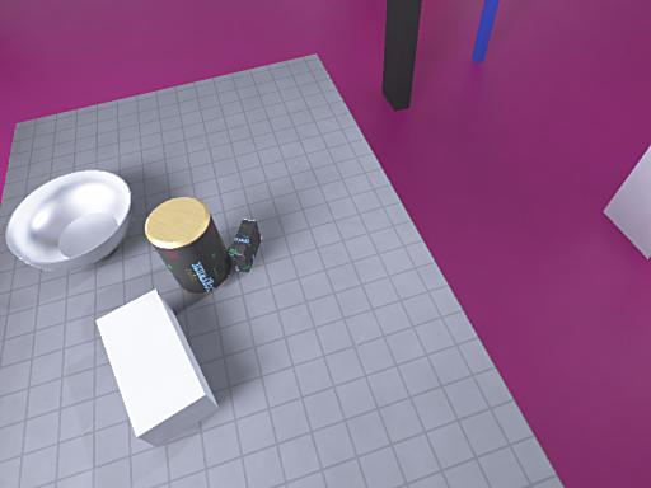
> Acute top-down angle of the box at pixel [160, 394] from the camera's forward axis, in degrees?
approx. 28°
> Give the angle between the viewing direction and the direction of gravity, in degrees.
approx. 36°
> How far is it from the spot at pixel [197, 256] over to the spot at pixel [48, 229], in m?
approx. 0.28m
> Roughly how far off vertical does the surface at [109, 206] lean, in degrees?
approx. 61°
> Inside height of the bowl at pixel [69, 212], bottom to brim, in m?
approx. 0.05m
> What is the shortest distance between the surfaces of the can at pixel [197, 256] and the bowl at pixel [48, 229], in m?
approx. 0.07m
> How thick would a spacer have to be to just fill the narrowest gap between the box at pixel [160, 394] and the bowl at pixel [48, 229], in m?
approx. 0.10m
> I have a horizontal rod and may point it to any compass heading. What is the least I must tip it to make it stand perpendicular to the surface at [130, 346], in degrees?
approx. 90°
